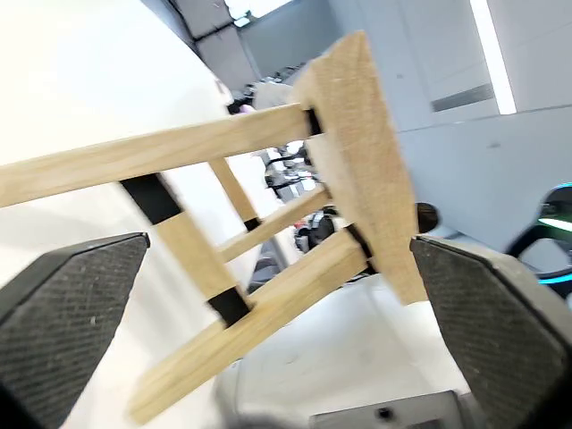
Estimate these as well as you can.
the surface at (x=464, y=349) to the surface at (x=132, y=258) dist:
10.1 centimetres.
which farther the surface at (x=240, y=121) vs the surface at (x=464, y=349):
The surface at (x=240, y=121).
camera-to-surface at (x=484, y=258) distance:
6.4 centimetres.
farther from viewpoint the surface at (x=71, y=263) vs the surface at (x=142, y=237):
The surface at (x=142, y=237).
